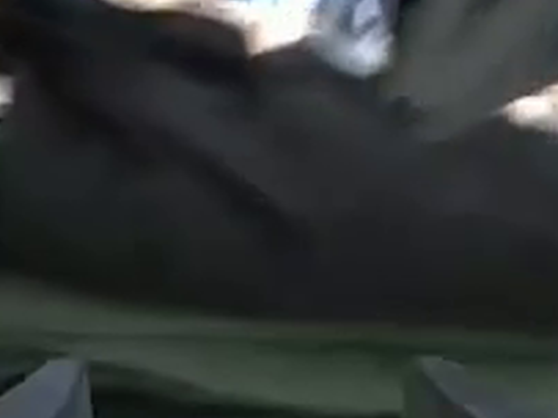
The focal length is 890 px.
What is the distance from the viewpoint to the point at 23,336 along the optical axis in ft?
0.865

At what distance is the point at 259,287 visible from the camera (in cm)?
27.5

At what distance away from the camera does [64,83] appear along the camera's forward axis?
0.300 meters

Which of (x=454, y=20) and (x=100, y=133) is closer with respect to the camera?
(x=454, y=20)

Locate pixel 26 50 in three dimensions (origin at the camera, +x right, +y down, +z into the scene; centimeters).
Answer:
(-9.0, -5.6, 30.8)

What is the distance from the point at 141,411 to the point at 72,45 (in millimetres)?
129

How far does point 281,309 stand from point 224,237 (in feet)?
0.093

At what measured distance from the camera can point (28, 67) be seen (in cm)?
30.6

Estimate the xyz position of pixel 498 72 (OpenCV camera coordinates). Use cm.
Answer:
(4.4, -2.7, 18.9)

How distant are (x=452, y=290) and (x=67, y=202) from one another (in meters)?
0.125

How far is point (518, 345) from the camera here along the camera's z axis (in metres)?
0.299

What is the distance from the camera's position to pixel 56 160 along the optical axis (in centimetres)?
28.1

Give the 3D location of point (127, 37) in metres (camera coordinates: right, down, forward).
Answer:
(-0.054, -0.061, 0.314)

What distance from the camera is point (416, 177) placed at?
0.996 ft

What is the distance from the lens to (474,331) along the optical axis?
0.962 ft

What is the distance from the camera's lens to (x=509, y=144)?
1.078 feet

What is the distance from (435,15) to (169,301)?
127 millimetres

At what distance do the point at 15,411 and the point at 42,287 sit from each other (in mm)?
192

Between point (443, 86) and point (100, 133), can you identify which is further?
point (100, 133)
